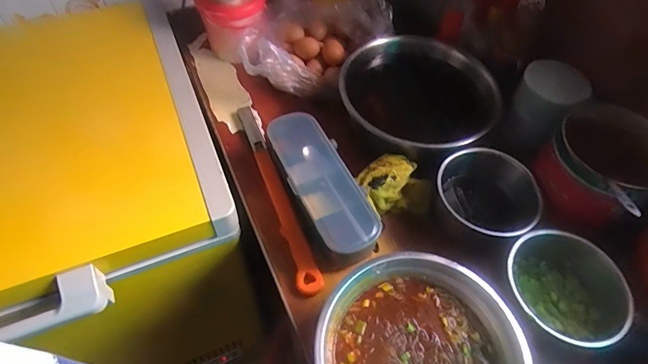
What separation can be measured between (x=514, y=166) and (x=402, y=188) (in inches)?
6.63

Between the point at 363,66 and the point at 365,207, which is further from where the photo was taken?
the point at 363,66

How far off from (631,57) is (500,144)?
12.84 inches

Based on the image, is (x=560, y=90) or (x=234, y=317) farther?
(x=234, y=317)

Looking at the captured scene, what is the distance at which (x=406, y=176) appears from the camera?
0.635m

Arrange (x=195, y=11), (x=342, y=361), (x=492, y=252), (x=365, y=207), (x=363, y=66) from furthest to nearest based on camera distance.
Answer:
(x=195, y=11) > (x=363, y=66) > (x=492, y=252) > (x=365, y=207) > (x=342, y=361)

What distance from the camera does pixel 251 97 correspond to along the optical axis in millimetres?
810

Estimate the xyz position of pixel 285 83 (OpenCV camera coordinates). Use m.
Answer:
(-0.072, -0.184, 0.750)

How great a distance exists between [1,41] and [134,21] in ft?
0.894

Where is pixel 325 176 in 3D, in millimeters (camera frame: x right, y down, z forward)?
(2, -8, 617)

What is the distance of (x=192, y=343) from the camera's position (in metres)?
1.156

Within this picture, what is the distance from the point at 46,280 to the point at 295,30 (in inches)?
23.93

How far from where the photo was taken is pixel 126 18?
0.951 m

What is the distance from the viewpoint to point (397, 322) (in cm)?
52.9

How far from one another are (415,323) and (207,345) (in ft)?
2.774

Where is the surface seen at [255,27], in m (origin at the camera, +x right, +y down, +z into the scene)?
(-0.137, -0.311, 0.808)

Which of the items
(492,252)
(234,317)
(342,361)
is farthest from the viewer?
(234,317)

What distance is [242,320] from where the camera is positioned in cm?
118.5

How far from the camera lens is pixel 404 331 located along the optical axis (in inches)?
20.56

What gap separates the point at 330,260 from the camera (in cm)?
59.9

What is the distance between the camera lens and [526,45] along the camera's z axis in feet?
2.464

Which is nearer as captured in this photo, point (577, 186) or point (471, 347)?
point (471, 347)

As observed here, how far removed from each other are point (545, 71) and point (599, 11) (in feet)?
0.583
